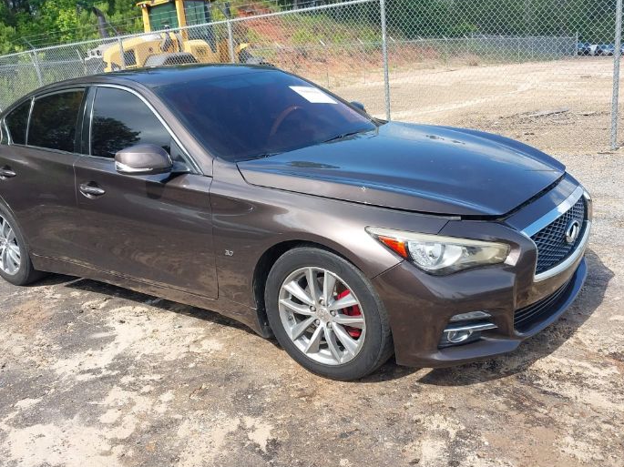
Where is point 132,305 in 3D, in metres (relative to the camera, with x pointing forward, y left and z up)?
(4.68, 1.27, -0.51)

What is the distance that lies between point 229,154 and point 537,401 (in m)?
2.07

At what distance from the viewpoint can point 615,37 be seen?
7.82 meters

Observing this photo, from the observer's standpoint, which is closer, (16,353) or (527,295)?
(527,295)

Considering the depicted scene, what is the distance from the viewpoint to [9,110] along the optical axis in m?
5.16

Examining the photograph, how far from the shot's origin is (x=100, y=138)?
168 inches

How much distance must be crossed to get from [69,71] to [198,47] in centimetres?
373

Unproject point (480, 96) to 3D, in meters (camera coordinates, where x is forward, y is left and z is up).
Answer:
(18.73, -4.81, 3.92)

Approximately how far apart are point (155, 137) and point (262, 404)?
1.71m

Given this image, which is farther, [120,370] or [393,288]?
[120,370]

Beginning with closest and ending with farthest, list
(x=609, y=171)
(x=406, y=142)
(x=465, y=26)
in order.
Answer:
1. (x=406, y=142)
2. (x=609, y=171)
3. (x=465, y=26)

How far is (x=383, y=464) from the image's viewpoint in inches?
105

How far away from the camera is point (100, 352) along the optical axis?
3.99 meters

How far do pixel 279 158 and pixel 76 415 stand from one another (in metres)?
1.70

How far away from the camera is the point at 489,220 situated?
3018 mm

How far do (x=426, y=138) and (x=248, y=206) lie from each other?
1335 millimetres

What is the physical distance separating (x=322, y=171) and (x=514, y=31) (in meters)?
22.0

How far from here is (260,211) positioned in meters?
3.37

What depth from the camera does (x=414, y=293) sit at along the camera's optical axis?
2924mm

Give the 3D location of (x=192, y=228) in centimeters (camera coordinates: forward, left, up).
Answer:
(368, 66, 3)

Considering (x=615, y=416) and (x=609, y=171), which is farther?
(x=609, y=171)

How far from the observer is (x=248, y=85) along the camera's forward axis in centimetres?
440

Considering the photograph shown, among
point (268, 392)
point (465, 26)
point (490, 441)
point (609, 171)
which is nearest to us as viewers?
point (490, 441)
